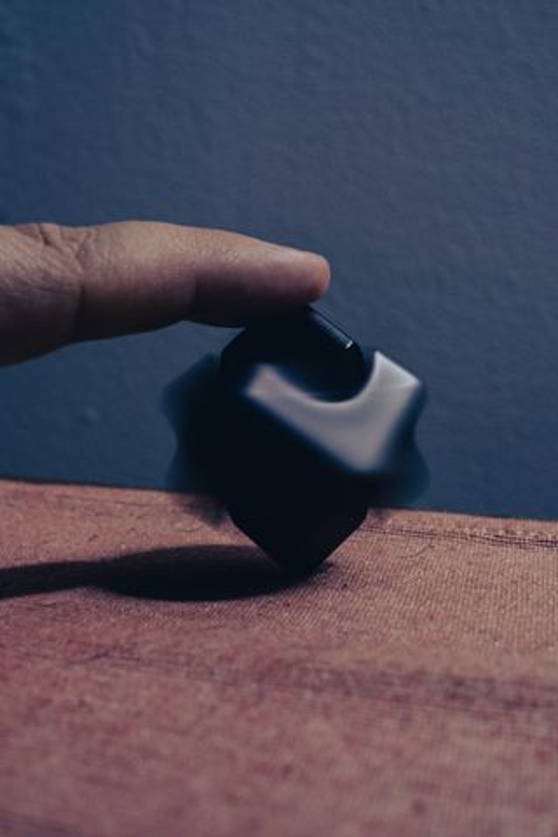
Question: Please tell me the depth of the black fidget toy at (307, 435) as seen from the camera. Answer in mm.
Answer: It's about 223 mm away.

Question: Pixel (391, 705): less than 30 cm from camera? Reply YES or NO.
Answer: YES

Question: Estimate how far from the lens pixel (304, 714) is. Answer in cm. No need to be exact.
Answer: Depth: 17 cm.

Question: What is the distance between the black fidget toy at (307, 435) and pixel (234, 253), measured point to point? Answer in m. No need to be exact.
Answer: That's roughly 0.04 m.

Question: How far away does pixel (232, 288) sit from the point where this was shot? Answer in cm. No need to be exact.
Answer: Close to 24 cm.

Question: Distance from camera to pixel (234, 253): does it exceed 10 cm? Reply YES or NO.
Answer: YES

